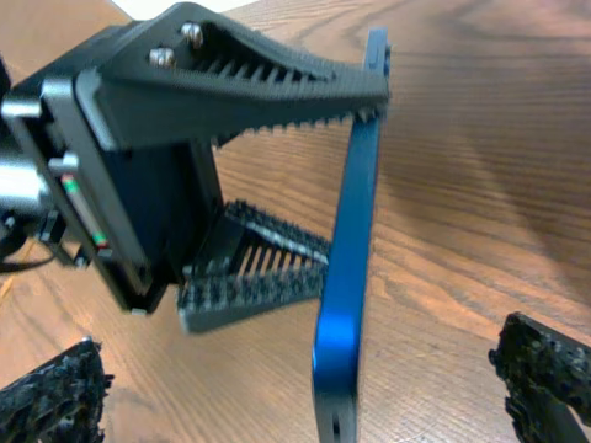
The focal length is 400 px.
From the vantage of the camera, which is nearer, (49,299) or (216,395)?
(216,395)

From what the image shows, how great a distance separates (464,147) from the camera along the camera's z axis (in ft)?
0.945

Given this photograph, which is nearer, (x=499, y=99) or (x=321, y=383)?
(x=321, y=383)

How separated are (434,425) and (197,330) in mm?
157

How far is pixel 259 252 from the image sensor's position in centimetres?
18.9

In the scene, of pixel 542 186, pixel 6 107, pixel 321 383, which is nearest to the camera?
pixel 321 383

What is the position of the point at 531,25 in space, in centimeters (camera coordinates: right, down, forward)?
(17.2, -14.4, 29.3)

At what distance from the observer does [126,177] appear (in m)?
0.120

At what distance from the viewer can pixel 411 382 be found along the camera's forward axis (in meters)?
0.247

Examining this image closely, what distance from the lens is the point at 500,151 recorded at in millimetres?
270

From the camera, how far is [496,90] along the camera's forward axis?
29.0 cm

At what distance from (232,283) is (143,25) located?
0.097 metres

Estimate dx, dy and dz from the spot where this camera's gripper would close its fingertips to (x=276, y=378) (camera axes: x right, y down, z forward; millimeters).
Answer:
(-12, 87, 213)

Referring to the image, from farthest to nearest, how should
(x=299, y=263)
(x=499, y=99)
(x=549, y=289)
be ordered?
(x=499, y=99)
(x=549, y=289)
(x=299, y=263)

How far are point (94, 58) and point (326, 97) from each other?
0.195ft

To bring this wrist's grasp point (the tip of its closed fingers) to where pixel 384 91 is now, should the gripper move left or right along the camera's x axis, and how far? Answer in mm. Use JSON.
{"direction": "right", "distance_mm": 26}

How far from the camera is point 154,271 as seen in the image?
16.5 cm

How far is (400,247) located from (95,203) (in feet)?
0.715

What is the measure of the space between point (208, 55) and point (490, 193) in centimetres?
21.0

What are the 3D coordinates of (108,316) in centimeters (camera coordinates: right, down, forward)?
(-23.4, 12.0, 49.5)

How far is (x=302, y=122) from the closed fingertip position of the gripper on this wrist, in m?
0.062

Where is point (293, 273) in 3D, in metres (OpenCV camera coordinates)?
(-0.001, 0.021, 0.162)

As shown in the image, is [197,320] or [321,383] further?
[197,320]

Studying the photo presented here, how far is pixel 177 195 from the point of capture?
0.523 ft

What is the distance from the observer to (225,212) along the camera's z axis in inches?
7.60

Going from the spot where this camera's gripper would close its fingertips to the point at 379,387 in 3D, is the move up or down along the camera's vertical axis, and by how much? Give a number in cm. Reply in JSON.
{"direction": "down", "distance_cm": 7.2}

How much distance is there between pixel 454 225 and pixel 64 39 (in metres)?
0.823
